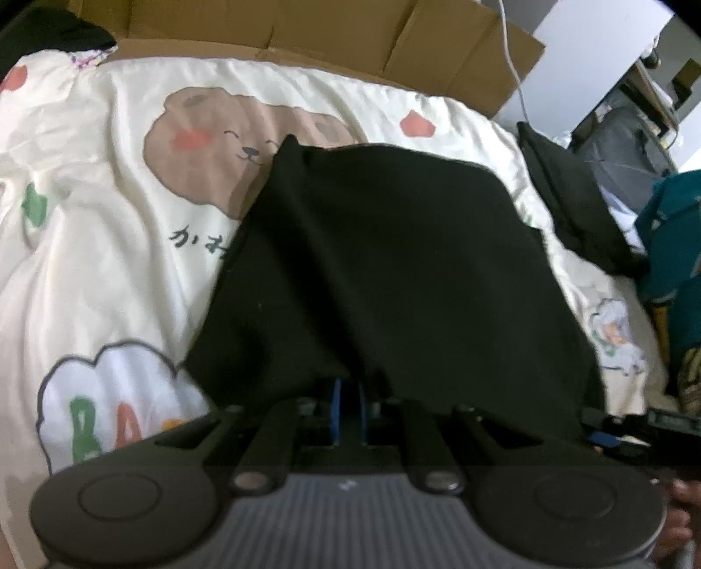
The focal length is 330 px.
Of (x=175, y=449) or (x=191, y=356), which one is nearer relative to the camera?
(x=175, y=449)

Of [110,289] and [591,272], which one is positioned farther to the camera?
[591,272]

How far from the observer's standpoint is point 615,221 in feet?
1.524

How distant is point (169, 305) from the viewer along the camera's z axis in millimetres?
178

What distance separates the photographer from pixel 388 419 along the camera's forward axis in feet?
0.315

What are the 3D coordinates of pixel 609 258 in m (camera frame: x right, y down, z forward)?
(0.443, -0.083, 0.407)

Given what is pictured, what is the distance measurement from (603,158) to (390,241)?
0.964 m

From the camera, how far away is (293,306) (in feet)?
0.615

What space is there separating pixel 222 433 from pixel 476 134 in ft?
1.678

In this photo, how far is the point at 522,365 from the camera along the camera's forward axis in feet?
0.693

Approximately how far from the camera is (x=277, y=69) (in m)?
0.339

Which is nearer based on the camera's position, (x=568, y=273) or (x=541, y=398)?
(x=541, y=398)

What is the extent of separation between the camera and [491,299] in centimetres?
21.8

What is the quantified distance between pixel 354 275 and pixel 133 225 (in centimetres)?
16.2

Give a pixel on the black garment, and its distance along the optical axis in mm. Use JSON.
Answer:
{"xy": [394, 272], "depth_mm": 210}

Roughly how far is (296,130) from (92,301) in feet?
0.812

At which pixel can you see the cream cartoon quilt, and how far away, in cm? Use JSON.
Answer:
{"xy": [109, 244], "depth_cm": 17.9}

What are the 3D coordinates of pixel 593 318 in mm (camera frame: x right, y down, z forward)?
(343, 15, 354)

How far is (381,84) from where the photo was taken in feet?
1.485
